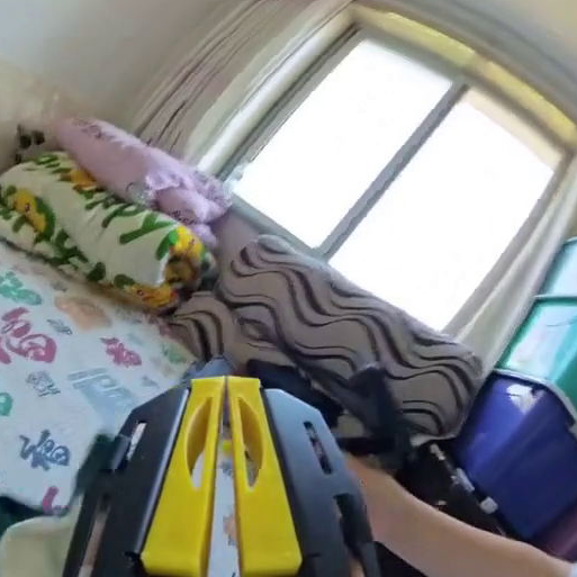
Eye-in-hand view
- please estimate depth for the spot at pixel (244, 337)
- About 46.5 in
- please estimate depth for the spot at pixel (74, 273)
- About 39.4 in
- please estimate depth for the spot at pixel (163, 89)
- About 66.6 in
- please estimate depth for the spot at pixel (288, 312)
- About 47.1 in
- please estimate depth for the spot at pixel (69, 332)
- About 27.9 in
